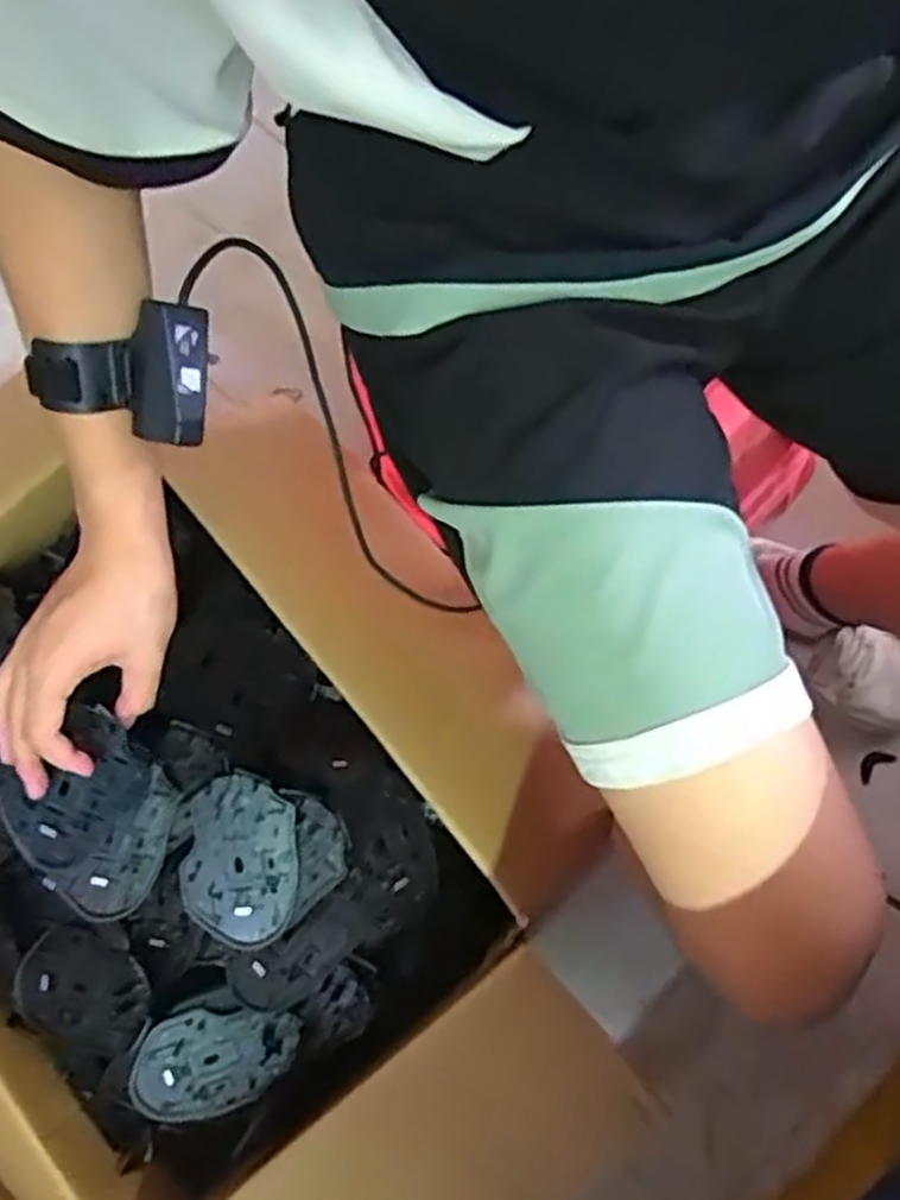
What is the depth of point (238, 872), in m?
0.58
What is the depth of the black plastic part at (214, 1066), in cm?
62.0
